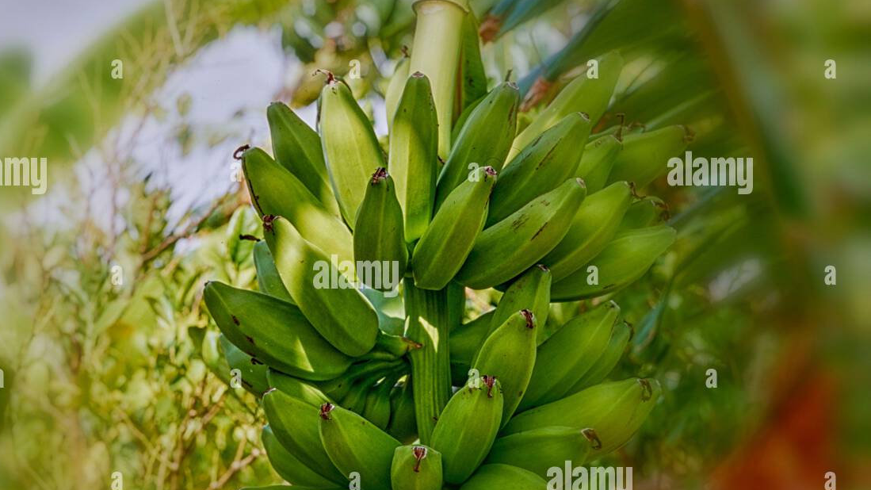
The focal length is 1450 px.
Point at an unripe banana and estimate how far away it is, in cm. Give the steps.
Location: (414, 155)
Edges: (412, 242), (414, 72)
Apparent size = sqrt((414 - 412)**2 + (242 - 72)**2) = 170 px
True size ~ 12.9 cm
Distance from the camera = focal length * true size / apparent size = 1450 * 12.9 / 170 = 110.0 cm
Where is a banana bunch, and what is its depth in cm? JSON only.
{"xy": [414, 362], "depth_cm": 109.4}
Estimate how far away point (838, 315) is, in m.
1.25
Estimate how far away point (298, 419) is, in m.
1.09
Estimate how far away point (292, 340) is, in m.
1.11
